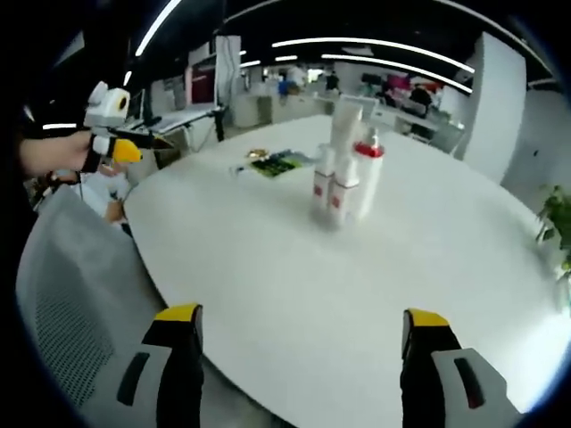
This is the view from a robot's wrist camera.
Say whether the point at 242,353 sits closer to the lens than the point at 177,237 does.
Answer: Yes.
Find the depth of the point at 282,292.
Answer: Approximately 8.4 inches.
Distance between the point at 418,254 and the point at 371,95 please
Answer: Approximately 170.0 inches.
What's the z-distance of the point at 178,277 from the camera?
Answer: Approximately 8.5 inches.
